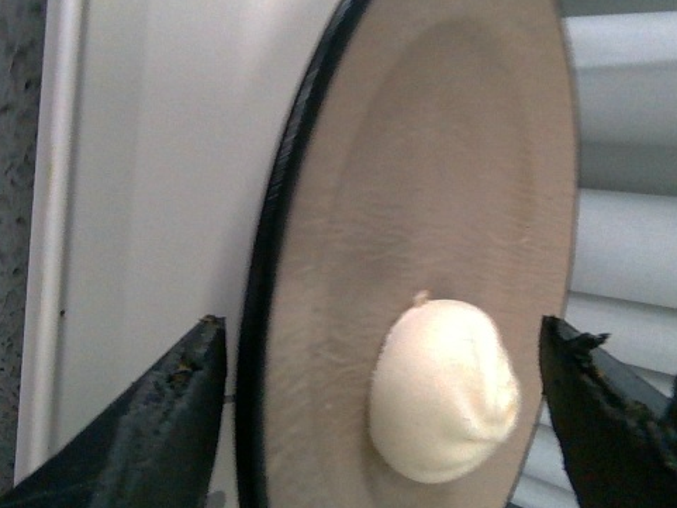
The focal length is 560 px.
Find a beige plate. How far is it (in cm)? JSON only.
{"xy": [441, 158], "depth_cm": 19.3}
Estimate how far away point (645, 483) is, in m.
0.07
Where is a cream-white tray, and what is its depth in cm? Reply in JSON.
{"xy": [147, 144], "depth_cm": 12.4}
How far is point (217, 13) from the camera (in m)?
0.14
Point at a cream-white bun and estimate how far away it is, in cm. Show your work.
Position in the image: (444, 391)
Edge pixels: (423, 482), (469, 304)
Apparent size = √((469 − 423)² + (482 − 304)²) = 184 px
True size ≈ 5.4 cm
Distance from the camera = focal length × true size ÷ apparent size = 560 × 5.4 ÷ 184 = 16.4 cm
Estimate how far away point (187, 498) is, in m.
0.08
